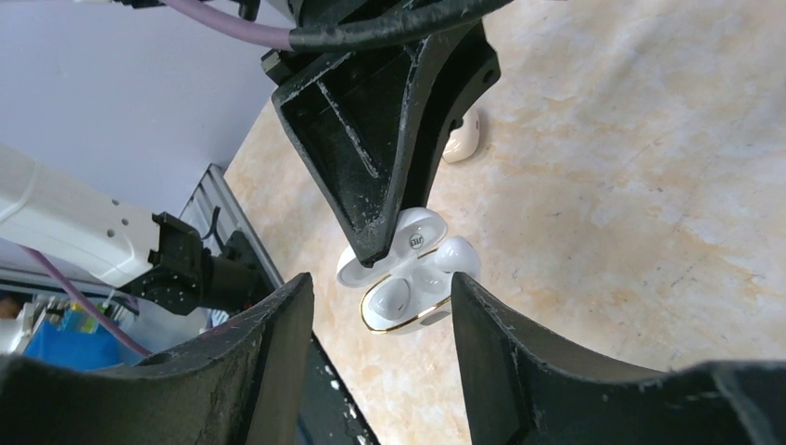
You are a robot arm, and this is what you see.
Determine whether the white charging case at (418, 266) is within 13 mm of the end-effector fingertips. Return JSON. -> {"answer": false}
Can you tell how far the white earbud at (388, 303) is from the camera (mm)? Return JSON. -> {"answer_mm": 167}
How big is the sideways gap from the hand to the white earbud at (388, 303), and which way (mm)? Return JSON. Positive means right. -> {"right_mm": 2}
